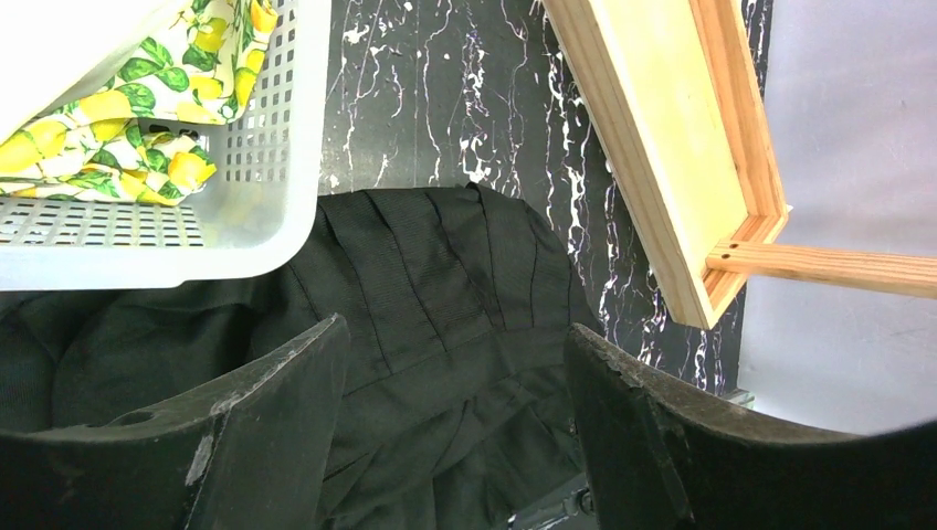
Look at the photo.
**Question:** Distance between end-effector fingertips and the lemon cloth at [80, 157]?
[1] 418 millimeters
[2] 213 millimeters
**Answer:** 2

**Question:** Sideways, where's the white basket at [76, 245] compared to the fingertips?
[1] left 164 millimeters
[2] right 164 millimeters
**Answer:** 1

**Question:** Give the along-axis distance from the fingertip plane to the white basket.
[1] 57 millimeters
[2] 109 millimeters
**Answer:** 1

